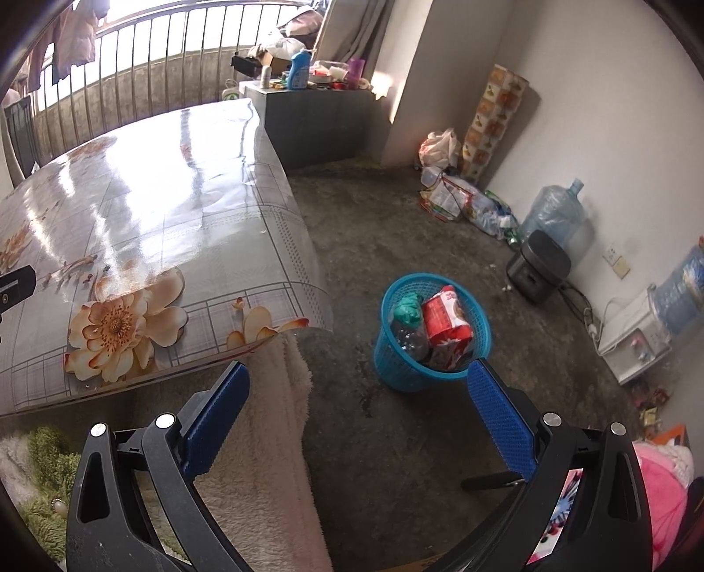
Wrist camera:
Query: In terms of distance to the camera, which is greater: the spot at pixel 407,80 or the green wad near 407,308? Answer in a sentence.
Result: Of the two, the spot at pixel 407,80 and the green wad near 407,308, the farther is the spot at pixel 407,80.
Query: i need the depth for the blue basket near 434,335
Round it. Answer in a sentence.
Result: Looking through the camera, the blue basket near 434,335 is about 51 cm away.
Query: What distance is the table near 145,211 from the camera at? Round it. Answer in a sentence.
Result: The table near 145,211 has a depth from the camera of 20 cm.
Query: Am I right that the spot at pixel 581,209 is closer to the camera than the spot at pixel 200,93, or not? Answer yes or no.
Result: yes
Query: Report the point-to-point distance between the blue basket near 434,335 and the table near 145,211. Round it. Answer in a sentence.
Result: The estimated distance from the table near 145,211 to the blue basket near 434,335 is 50 cm.
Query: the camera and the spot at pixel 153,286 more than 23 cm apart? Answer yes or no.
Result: no
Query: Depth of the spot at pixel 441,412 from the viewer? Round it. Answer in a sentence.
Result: The camera sees the spot at pixel 441,412 at a depth of 60 cm.
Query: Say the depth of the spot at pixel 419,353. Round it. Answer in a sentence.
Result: The camera is separated from the spot at pixel 419,353 by 50 cm.
